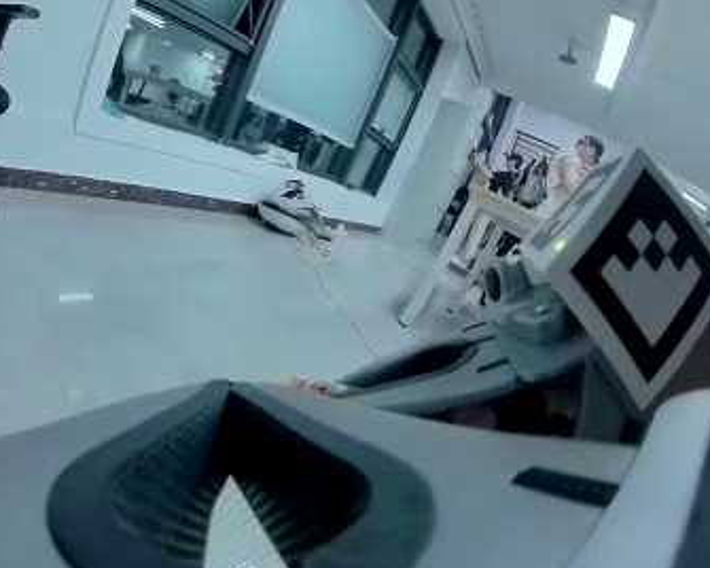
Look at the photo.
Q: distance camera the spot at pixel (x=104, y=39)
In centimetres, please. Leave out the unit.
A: 74.9
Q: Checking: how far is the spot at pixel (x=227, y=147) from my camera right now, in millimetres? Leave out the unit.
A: 1891
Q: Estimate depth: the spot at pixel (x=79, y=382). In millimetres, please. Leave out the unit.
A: 461
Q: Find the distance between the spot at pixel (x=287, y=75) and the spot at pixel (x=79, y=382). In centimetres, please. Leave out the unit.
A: 234.6
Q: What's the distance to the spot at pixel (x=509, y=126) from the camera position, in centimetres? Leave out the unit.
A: 498.4
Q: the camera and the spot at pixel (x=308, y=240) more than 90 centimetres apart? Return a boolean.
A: true
